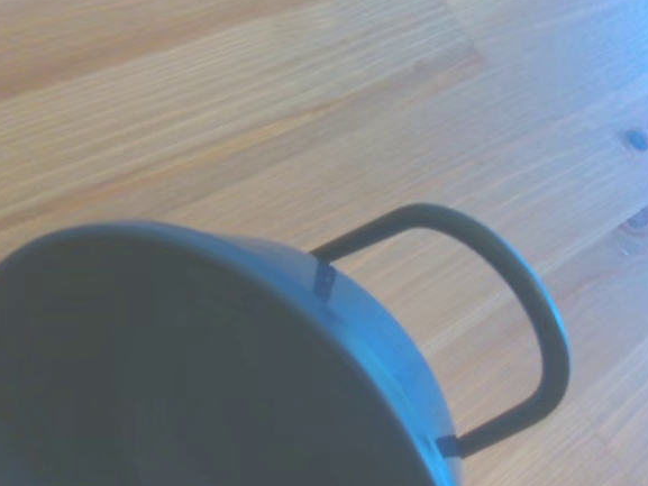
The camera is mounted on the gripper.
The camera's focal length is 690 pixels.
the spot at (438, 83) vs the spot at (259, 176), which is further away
The spot at (438, 83).

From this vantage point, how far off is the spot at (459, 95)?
0.312 metres.

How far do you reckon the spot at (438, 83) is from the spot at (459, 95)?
0.011 metres.

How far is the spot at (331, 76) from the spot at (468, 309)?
0.112 metres.

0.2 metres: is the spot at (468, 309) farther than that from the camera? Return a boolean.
True

